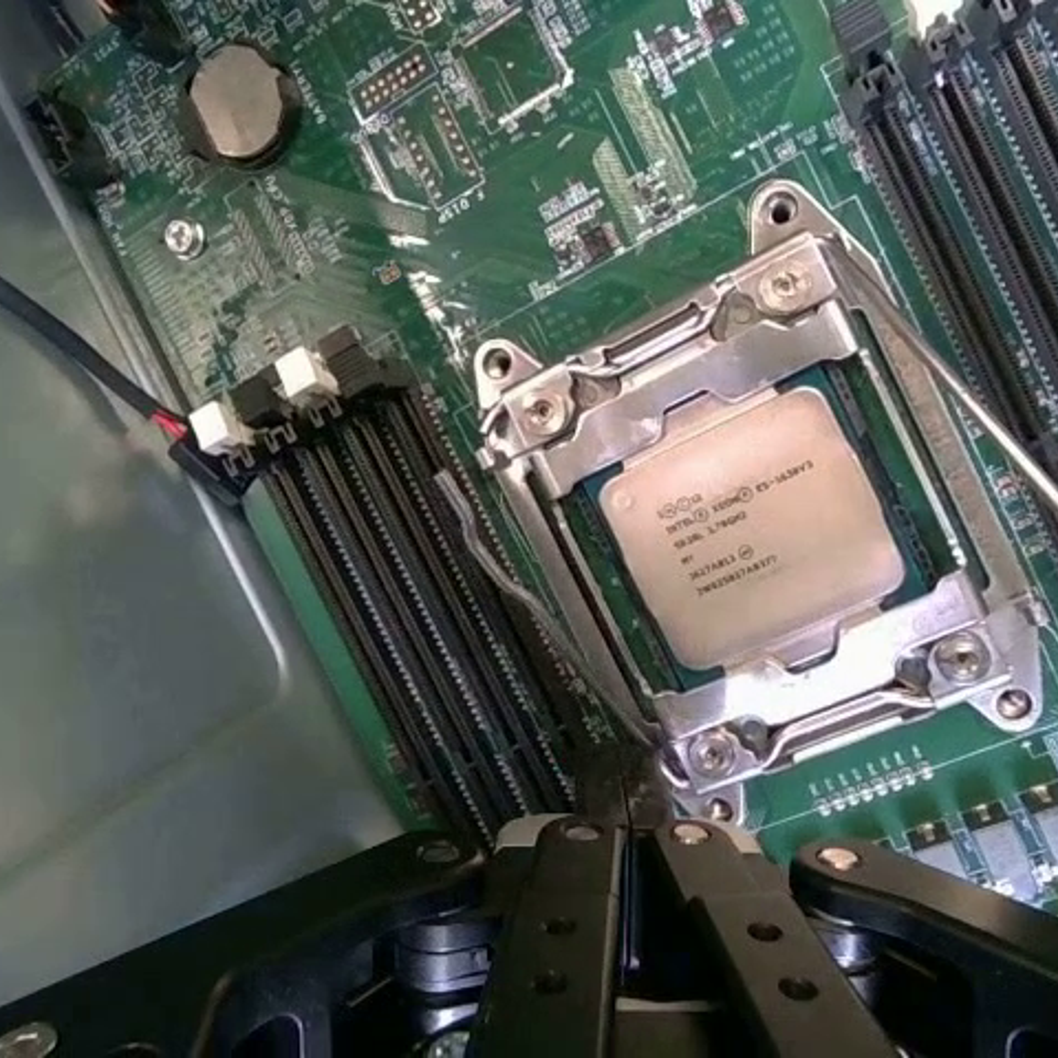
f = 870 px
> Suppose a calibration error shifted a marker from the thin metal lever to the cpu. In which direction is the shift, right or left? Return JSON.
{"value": "right"}
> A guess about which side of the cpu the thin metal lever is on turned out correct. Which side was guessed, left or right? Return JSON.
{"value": "left"}
